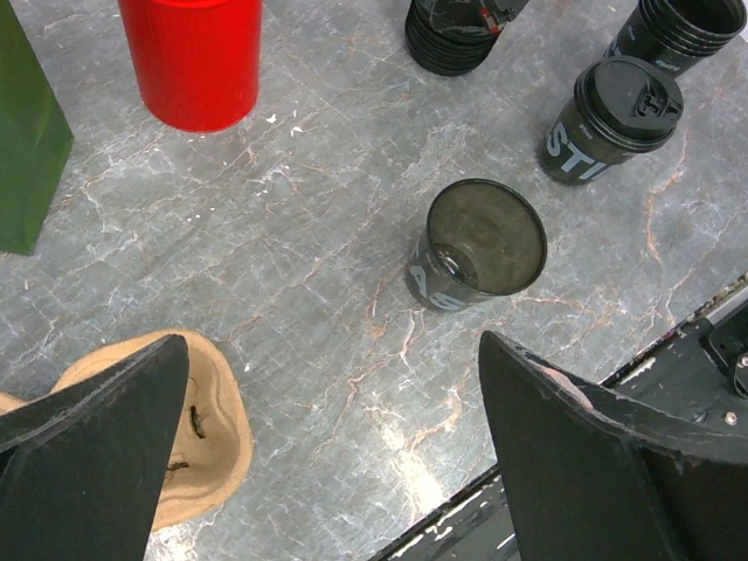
to reach the brown cardboard cup carrier at x=209, y=434 do the jaws go right? Return a boolean.
false
How far ahead, along the approach direction, is the brown cardboard cup carrier at x=209, y=434 from the gripper fingers (cm)?
5
